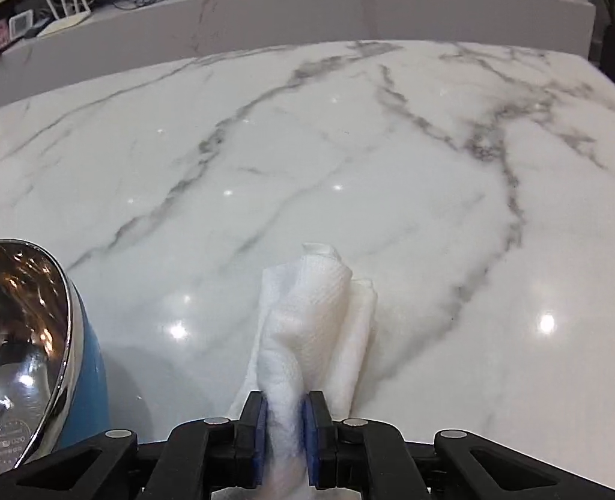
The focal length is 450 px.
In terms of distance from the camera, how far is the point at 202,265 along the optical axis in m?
0.234

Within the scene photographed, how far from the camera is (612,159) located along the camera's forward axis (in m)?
0.284

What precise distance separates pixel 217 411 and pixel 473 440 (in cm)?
11.8

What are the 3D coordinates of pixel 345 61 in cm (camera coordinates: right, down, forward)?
(3.8, -18.8, 42.1)

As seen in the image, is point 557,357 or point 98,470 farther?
point 557,357

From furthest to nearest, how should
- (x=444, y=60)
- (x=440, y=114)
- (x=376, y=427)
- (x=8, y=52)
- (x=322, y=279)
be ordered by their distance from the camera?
(x=8, y=52) → (x=444, y=60) → (x=440, y=114) → (x=322, y=279) → (x=376, y=427)

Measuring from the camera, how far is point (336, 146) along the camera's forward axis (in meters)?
0.305

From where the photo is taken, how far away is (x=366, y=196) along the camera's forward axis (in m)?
0.264

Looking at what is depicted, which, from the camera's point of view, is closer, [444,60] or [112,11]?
[444,60]

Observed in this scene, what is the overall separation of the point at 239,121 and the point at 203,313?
18.8cm

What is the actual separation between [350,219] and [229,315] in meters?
0.088

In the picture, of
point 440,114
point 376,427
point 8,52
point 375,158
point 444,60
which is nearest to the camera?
point 376,427

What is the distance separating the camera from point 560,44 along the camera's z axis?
120.3 centimetres

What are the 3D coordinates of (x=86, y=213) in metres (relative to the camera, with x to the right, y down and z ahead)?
(-0.150, -0.028, 0.281)

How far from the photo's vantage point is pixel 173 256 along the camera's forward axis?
24.2 centimetres

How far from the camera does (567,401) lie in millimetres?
161

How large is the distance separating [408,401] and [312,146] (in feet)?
0.639

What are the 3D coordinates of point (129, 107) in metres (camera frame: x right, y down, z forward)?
(-0.170, -0.142, 0.398)

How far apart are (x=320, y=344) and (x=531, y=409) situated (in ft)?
0.320

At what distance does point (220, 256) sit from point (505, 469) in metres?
0.190

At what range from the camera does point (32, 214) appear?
29.1cm

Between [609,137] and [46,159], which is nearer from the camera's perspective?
[609,137]

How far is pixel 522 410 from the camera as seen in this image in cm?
16.1
